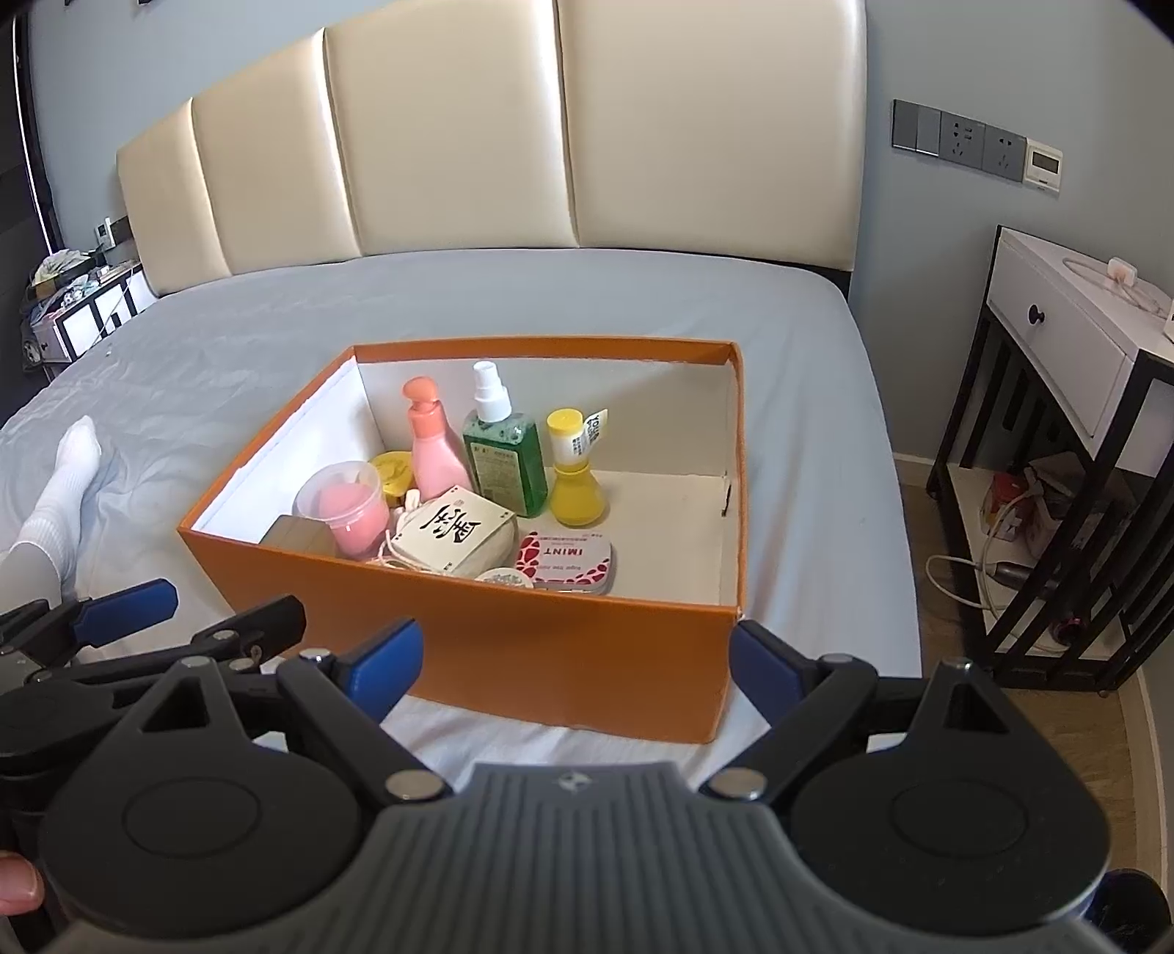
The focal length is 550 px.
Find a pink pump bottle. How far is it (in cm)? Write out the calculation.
Position in the image: (434, 448)
Opposite edges: (416, 376), (445, 491)
Size in pixels = sqrt((445 - 416)**2 + (491 - 376)**2) = 119 px
True size ~ 8.8 cm
Distance from the camera = focal length * true size / size in pixels = 550 * 8.8 / 119 = 40.7 cm
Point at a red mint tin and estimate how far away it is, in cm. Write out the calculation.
Position in the image: (566, 562)
Opposite edges: (517, 559), (616, 565)
Size in pixels = sqrt((616 - 517)**2 + (565 - 559)**2) = 99 px
True size ~ 6.5 cm
Distance from the camera = focal length * true size / size in pixels = 550 * 6.5 / 99 = 36.1 cm
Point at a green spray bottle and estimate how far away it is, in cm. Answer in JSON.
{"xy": [507, 456], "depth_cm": 37.4}
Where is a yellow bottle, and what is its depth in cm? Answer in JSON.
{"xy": [577, 478], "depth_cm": 37.3}
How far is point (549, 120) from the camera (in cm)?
74.3
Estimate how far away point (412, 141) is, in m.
0.826
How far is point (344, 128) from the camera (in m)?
0.832
